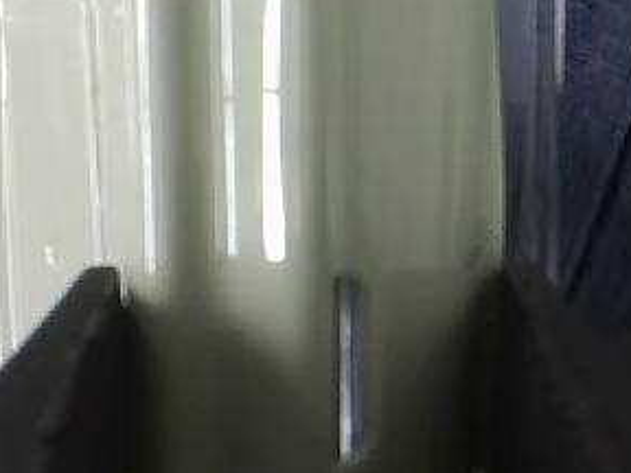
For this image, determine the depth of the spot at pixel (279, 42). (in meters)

0.087

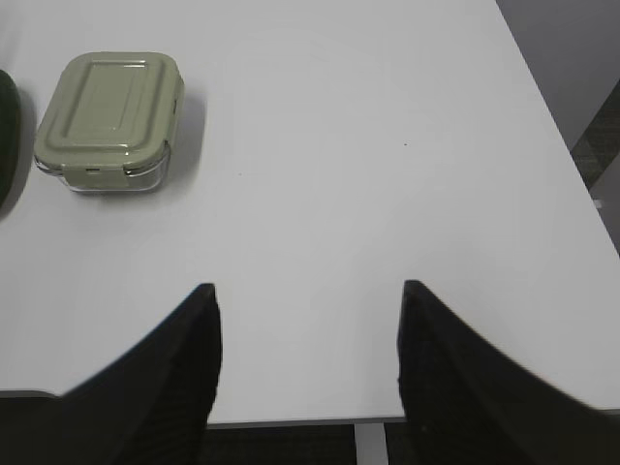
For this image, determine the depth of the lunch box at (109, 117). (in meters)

0.385

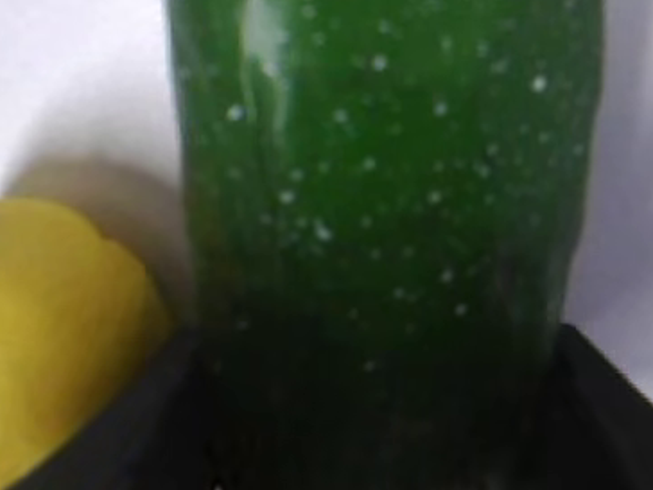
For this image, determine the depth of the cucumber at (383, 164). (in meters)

0.080

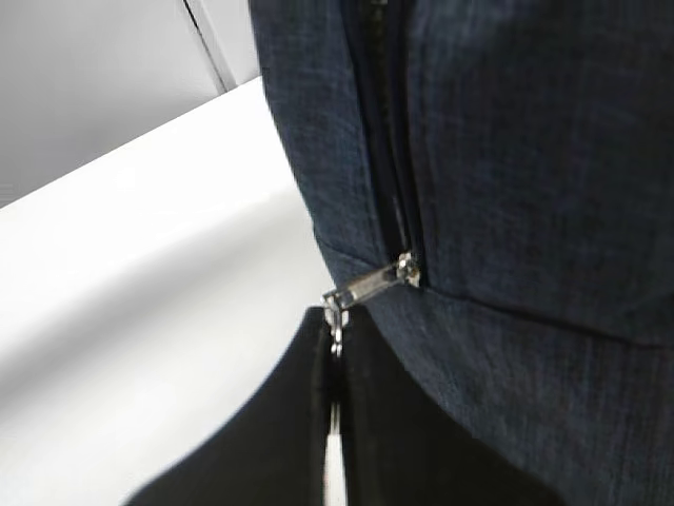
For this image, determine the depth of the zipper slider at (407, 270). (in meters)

0.125

